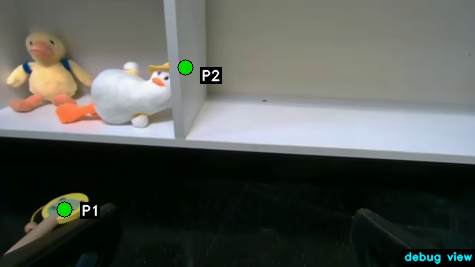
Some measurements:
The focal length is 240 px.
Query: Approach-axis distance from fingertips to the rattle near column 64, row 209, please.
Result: 141 mm
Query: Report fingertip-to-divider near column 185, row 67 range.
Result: 239 mm
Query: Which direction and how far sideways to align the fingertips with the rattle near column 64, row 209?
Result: 215 mm left
